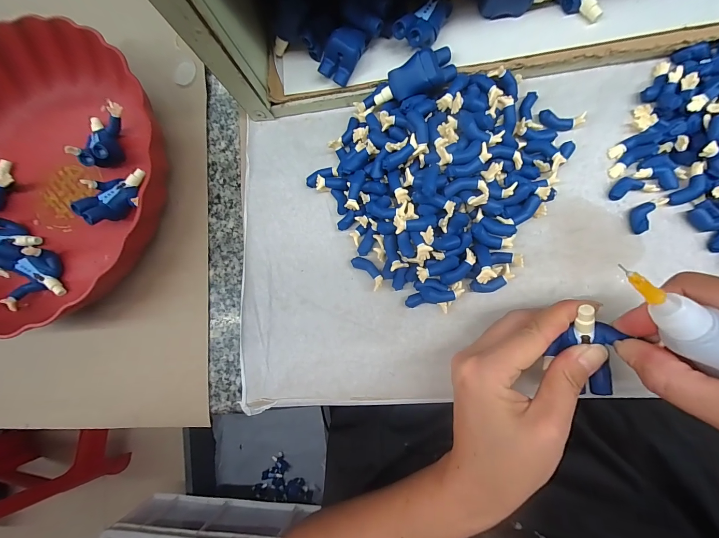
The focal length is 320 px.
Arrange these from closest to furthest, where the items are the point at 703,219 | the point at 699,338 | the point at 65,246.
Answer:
the point at 699,338 < the point at 703,219 < the point at 65,246

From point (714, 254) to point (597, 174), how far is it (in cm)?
8.8

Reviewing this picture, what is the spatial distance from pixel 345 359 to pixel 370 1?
25.0 cm

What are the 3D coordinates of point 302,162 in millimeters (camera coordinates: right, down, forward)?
(-46, -86, 256)

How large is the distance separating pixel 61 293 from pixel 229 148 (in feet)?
0.614

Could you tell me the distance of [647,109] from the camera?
0.218 meters

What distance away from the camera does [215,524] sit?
776mm

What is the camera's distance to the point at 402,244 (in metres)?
0.217

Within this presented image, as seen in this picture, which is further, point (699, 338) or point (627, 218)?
point (627, 218)

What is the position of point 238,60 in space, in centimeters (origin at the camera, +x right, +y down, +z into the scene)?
(-7.8, -13.5, 20.6)

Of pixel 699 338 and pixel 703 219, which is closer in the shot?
pixel 699 338

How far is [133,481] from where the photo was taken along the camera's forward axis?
3.740 ft

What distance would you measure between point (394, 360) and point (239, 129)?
8.85 inches

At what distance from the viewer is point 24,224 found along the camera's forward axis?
279 millimetres

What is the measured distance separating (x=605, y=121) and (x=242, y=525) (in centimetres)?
103.2

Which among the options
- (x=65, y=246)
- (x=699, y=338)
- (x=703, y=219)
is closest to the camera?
(x=699, y=338)

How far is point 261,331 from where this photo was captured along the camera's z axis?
0.807 ft

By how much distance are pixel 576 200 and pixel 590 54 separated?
9.9cm

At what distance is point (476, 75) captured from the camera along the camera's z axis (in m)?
0.224

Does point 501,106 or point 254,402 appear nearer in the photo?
point 501,106

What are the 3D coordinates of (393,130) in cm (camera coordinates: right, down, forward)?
(2.4, -9.8, 22.5)

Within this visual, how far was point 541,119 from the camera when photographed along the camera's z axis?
23.0cm

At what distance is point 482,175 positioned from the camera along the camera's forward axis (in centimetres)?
21.7
